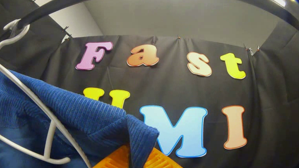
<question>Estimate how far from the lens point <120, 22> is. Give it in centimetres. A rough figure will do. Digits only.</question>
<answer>220</answer>
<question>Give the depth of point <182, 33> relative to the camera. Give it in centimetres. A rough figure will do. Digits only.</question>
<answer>229</answer>
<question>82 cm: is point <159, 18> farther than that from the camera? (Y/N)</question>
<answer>Y</answer>
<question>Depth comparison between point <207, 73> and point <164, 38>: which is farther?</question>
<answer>point <164, 38></answer>
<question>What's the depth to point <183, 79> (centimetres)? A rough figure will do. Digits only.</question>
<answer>72</answer>
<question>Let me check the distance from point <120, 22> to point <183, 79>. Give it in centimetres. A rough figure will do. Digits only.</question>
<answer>216</answer>
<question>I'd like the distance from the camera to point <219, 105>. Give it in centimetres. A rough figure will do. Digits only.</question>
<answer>61</answer>
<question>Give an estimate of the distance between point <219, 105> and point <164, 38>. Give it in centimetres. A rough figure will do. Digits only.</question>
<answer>71</answer>
